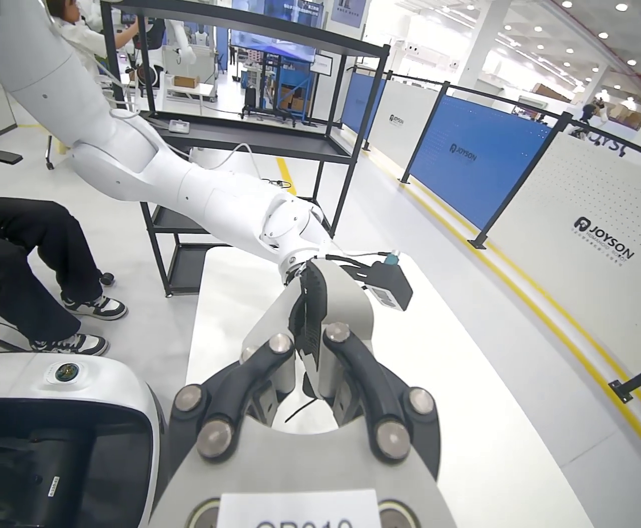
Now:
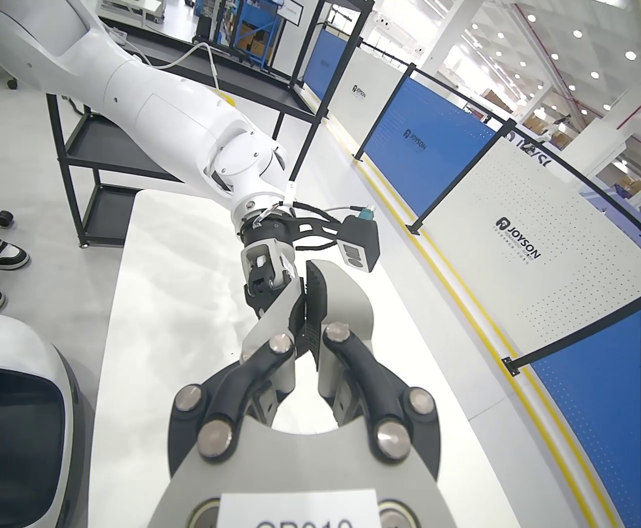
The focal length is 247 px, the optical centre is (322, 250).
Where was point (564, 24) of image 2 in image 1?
[604, 2]
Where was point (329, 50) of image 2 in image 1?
[362, 89]
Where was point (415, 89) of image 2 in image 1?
[455, 104]
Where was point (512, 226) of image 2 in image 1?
[594, 226]
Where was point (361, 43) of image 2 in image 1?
[392, 75]
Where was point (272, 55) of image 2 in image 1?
[310, 107]
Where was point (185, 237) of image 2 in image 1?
[245, 282]
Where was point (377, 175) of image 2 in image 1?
[427, 194]
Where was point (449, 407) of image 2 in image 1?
[527, 441]
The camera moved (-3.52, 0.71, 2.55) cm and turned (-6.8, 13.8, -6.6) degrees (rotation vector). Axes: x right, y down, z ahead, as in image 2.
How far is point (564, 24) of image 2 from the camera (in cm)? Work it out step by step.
Match in image 1: (604, 2)
Lens distortion: too large to triangulate
Depth by eye ≈ 257.2 cm
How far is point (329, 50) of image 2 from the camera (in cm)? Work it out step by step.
Match in image 1: (362, 89)
Lens distortion: small
Without the rotation = (362, 89) rotated by (6.8, -13.8, 6.6) degrees = (324, 50)
Shift in x = 324 - 329 = -5 px, too small to triangulate
Depth by eye ≈ 204.4 cm
